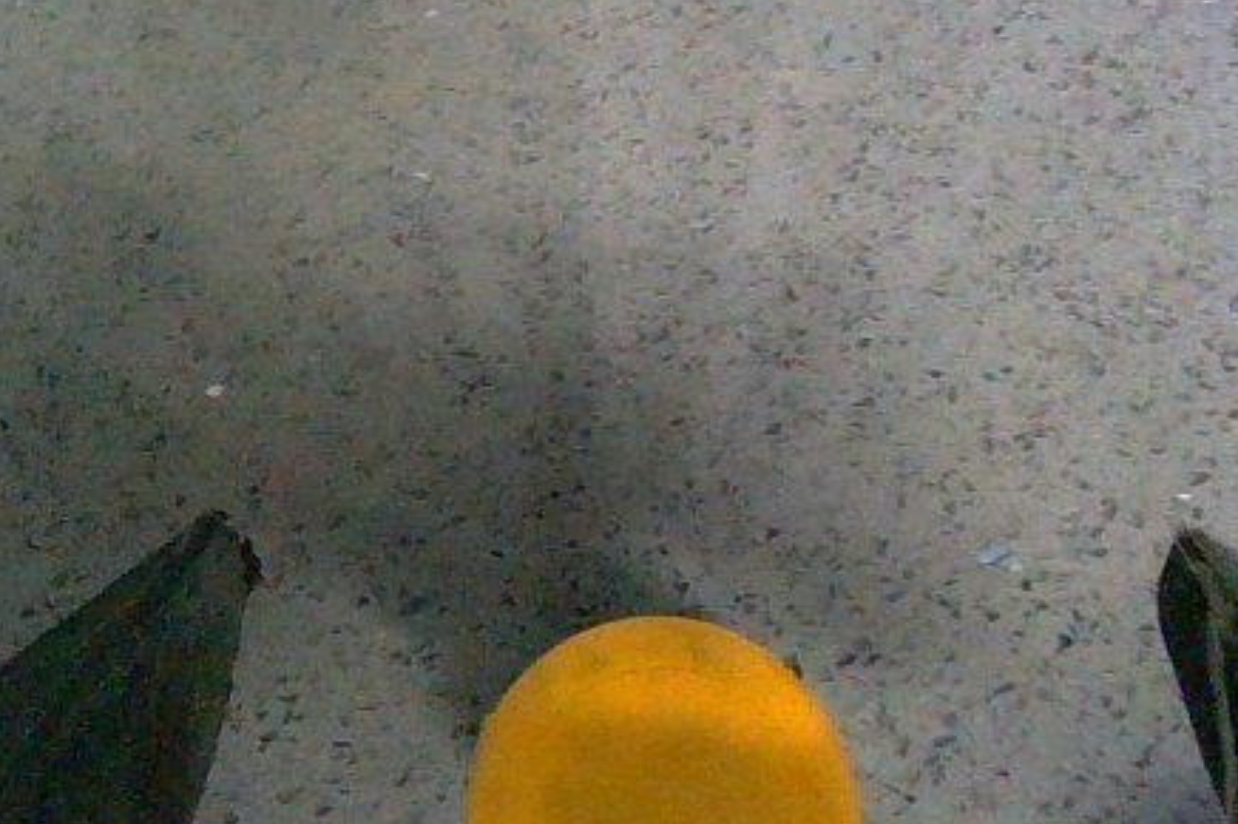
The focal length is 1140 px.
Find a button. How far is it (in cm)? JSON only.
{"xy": [663, 805], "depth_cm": 10.4}
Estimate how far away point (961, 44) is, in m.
0.23
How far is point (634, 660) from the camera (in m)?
0.11
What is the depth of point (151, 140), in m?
0.24
